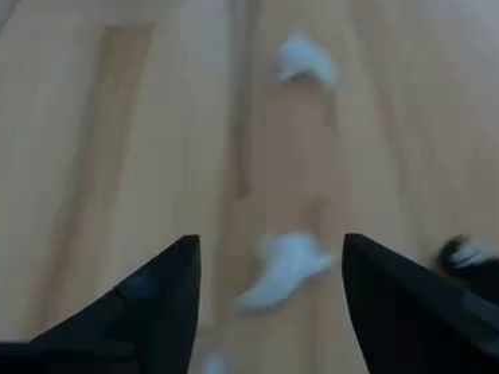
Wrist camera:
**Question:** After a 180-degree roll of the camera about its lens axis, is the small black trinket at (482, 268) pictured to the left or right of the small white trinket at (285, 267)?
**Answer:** left

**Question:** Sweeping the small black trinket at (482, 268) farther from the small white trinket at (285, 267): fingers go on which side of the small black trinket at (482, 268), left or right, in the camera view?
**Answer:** left

